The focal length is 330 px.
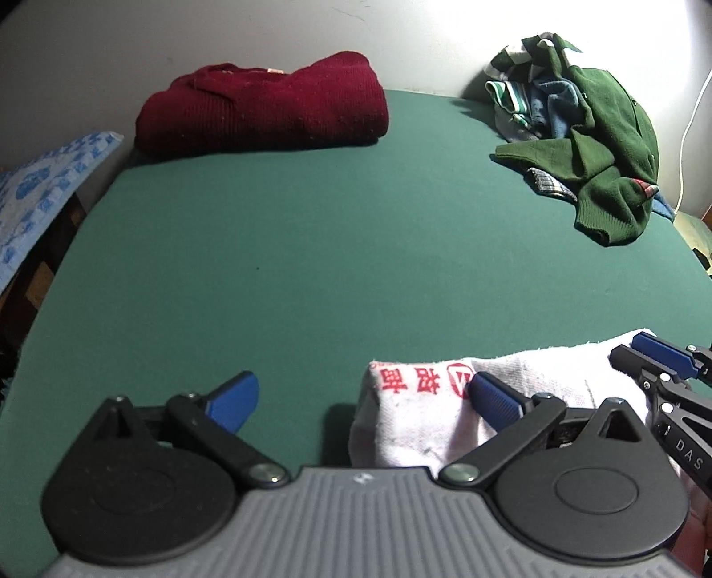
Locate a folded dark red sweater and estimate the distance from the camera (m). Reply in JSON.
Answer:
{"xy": [263, 106], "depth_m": 0.277}

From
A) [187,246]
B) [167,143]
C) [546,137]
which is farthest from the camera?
[546,137]

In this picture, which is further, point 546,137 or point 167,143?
point 546,137

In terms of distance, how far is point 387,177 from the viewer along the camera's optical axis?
0.960ft

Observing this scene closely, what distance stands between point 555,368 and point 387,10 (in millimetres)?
522

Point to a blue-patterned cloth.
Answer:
(40,195)

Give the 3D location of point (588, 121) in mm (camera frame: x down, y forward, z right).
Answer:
(-219, 302, 276)

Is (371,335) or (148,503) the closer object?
(148,503)

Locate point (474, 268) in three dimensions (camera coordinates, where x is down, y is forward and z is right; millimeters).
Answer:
(-21, 232, 78)

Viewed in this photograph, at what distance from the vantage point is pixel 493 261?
239 mm

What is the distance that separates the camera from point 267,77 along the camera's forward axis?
0.328 metres

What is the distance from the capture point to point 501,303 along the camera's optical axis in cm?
21.4

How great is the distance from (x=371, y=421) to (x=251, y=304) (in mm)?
107

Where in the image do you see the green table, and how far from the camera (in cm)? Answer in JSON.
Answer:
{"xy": [312, 267], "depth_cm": 21.6}

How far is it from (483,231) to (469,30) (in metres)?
0.408

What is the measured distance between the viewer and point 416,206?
0.885ft

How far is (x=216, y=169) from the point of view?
27.9 centimetres

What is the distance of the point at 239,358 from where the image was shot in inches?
6.71

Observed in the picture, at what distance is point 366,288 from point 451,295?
0.055m

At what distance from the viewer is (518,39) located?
39.9 cm
